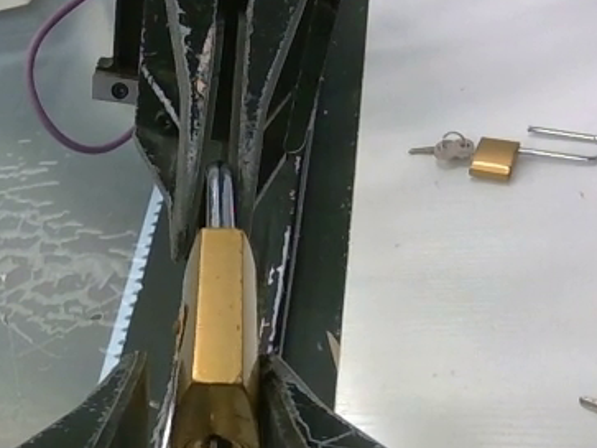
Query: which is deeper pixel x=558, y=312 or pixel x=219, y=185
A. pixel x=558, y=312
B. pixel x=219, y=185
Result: A. pixel x=558, y=312
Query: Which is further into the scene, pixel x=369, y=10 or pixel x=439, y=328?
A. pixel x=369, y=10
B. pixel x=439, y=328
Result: A. pixel x=369, y=10
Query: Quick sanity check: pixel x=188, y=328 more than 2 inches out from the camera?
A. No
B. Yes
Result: B. Yes
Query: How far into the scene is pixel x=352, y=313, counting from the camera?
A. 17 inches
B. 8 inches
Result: A. 17 inches
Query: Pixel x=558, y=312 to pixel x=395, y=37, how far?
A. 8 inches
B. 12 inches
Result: B. 12 inches
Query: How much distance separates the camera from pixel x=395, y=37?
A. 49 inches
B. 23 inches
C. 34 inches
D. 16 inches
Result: B. 23 inches
